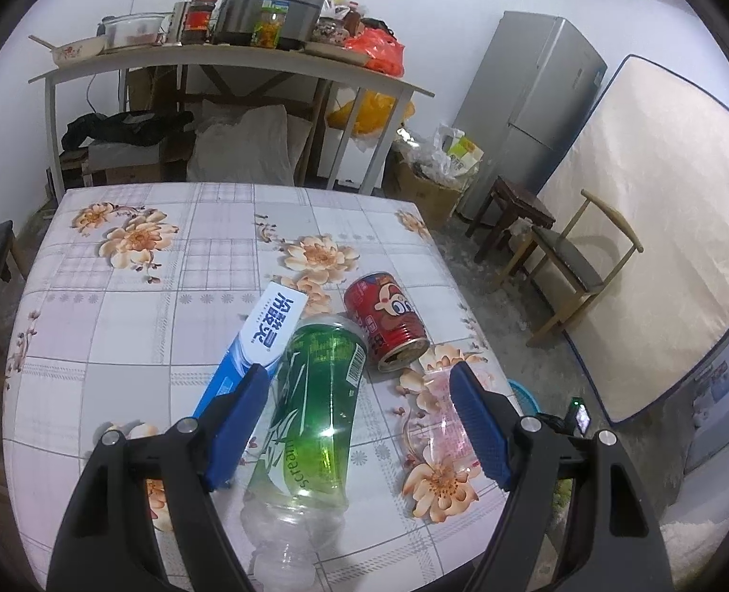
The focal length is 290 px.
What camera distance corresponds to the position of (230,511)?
0.538 ft

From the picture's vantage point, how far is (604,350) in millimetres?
1136

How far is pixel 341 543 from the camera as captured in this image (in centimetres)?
17.2

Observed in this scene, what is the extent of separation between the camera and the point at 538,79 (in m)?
1.113

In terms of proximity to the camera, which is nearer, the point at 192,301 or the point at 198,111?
the point at 192,301

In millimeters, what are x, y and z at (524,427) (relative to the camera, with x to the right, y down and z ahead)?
(47, 39, 71)

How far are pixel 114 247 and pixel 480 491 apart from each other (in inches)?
21.19

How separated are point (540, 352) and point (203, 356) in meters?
1.405

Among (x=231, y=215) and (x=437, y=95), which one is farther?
(x=437, y=95)

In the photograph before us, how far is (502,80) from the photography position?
4.459 ft

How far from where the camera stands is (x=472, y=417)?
9.3 cm

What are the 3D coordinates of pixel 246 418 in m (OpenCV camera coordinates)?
(-0.042, 0.044, 0.092)

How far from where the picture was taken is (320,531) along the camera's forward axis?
17.5cm

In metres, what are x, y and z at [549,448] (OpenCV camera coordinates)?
(0.052, 0.043, 0.061)

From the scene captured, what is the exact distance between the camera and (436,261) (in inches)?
19.54

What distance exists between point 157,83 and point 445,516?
5.928 feet

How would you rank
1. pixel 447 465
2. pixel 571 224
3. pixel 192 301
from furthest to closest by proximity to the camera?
pixel 571 224 > pixel 192 301 > pixel 447 465

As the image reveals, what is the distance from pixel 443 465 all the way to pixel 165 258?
40.0cm

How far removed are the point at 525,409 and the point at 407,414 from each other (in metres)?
0.636

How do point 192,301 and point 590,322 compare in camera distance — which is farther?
point 590,322

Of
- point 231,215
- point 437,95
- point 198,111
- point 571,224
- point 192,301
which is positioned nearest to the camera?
point 192,301

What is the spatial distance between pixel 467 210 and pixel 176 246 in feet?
5.971

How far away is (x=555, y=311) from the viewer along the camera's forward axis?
1.457m
